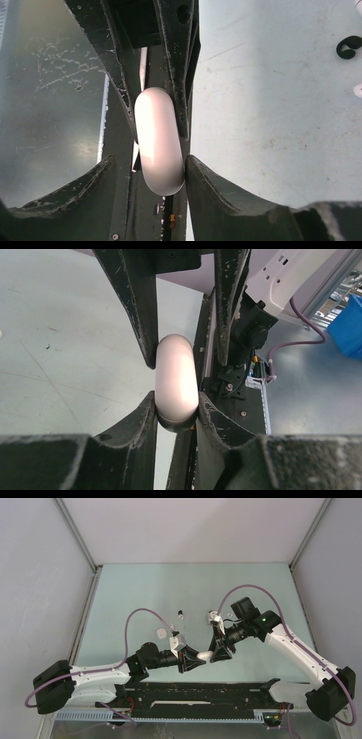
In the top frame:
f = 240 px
> Is the black curled ear hook @ (349, 46) inside 5.4in of the manipulator's finger tips? Yes or no?
no
